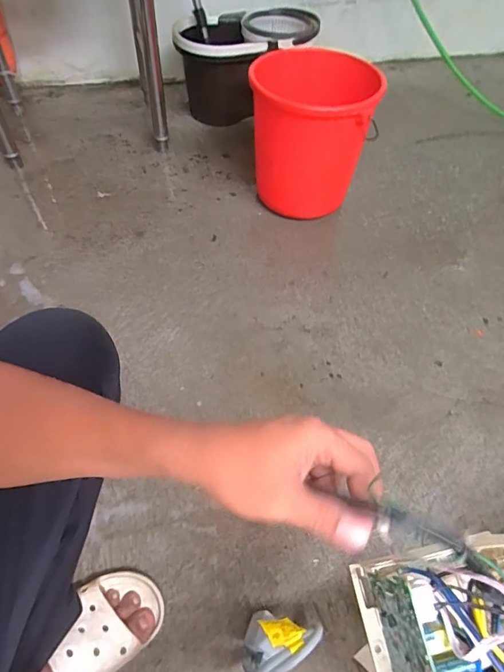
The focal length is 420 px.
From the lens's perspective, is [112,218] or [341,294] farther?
[112,218]

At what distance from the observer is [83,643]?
0.504m

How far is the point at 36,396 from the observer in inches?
12.92

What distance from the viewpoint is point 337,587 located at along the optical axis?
602 mm

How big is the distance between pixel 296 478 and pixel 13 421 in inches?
8.68

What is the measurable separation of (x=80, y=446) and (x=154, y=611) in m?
0.378

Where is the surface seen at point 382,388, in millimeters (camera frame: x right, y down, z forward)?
(246, 100, 786)

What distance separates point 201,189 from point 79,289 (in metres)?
0.491

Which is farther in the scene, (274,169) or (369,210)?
(369,210)

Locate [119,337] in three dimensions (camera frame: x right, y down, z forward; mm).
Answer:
(-268, 3, 847)

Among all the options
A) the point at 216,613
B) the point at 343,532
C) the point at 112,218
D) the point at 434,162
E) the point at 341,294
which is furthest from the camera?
the point at 434,162

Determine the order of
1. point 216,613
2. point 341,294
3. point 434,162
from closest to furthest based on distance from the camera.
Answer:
1. point 216,613
2. point 341,294
3. point 434,162

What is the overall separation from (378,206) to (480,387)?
1.964 ft

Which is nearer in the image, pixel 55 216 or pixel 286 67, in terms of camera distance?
pixel 286 67

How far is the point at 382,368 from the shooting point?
83.3cm

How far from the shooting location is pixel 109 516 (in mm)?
651

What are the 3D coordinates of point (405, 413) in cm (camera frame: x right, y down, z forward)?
(28.6, 14.4, 77.5)

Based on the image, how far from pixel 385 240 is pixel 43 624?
103.8 centimetres

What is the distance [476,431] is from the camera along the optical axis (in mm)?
758

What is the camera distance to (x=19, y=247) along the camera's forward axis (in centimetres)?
101.0

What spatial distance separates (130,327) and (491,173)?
1.264 m

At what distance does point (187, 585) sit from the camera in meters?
0.596

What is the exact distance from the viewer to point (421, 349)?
0.873 metres
